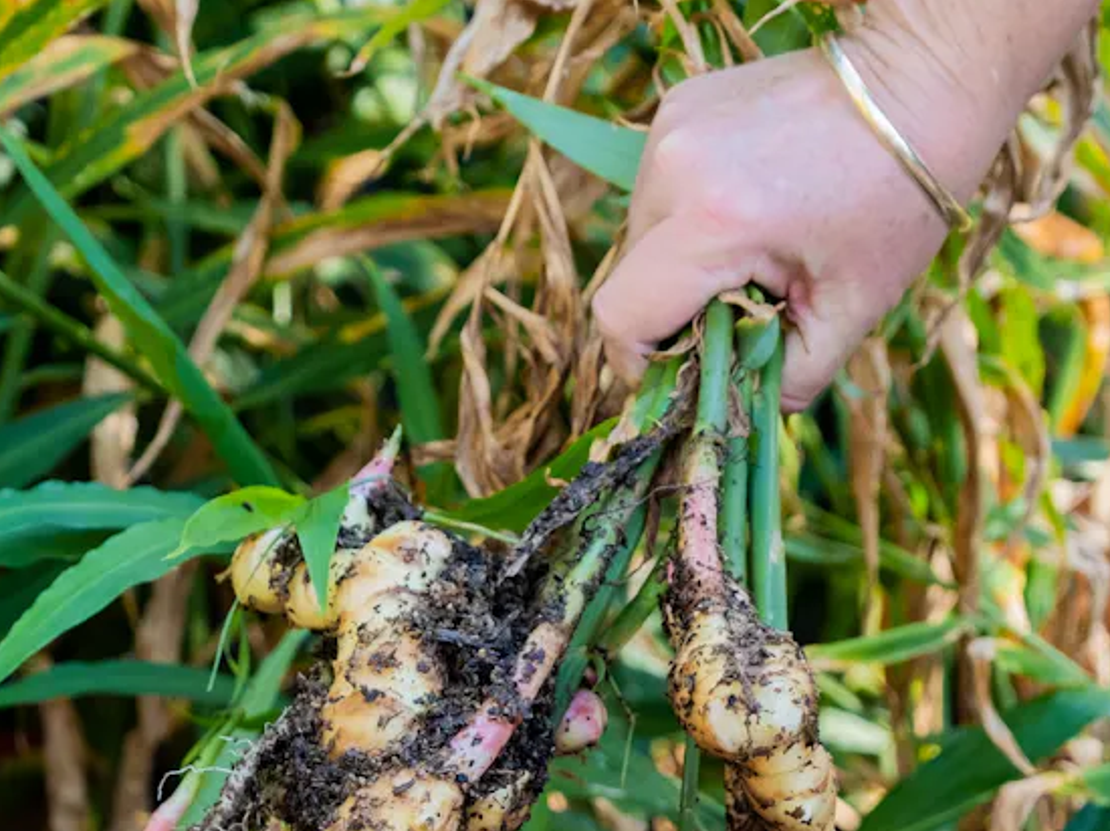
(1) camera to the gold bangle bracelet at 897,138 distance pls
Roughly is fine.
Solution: 0.99 meters
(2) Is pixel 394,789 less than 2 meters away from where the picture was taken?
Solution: yes
